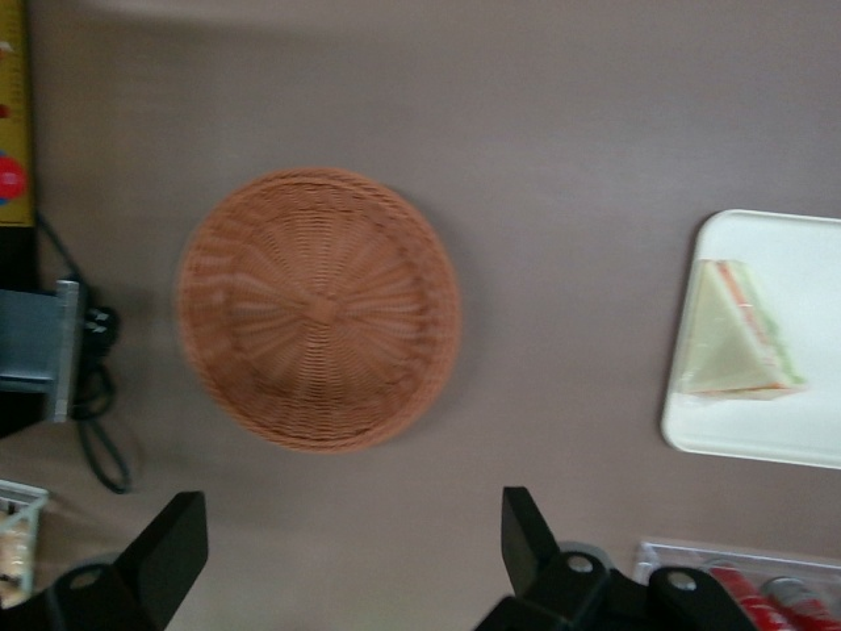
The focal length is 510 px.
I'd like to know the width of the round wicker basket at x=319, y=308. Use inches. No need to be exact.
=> Best guess: 11 inches.
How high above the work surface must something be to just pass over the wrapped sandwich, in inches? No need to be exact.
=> Its top is 3 inches up.
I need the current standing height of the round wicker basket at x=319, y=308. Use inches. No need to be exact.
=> Its top is 2 inches up.
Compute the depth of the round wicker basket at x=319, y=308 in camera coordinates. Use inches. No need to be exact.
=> About 22 inches from the camera.
